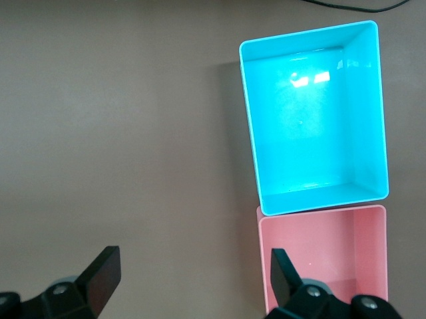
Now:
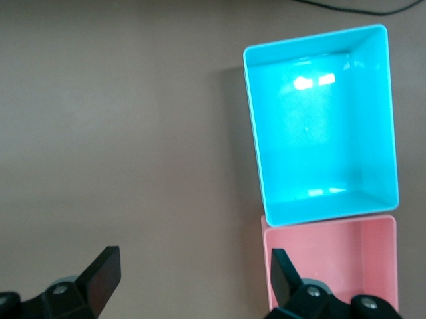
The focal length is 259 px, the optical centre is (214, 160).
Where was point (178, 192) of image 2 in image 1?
[176, 184]
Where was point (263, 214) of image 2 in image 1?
[258, 205]
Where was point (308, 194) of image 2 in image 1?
[302, 185]
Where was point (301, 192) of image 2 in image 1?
[296, 183]
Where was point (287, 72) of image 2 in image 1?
[282, 67]
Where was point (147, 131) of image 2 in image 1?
[145, 124]
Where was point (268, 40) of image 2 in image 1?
[264, 35]
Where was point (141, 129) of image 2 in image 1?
[140, 122]
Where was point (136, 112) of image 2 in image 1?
[135, 106]
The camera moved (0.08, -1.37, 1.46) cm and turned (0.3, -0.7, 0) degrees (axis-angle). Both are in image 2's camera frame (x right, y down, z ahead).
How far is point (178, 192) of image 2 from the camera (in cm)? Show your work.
Match in image 1: (176, 184)
Lens distortion: small
Without the rotation = (176, 184) rotated by (-0.3, 0.7, 0) degrees = (179, 185)
Parallax in y = 185 - 192 = -7 px, too small to triangulate
Depth ≈ 56.9 cm
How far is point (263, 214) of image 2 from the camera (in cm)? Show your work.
Match in image 1: (258, 205)
Lens distortion: small
Without the rotation = (258, 205) rotated by (-0.3, 0.7, 0) degrees = (261, 206)
Parallax in y = 206 - 214 = -8 px, too small to triangulate
Depth ≈ 57.0 cm
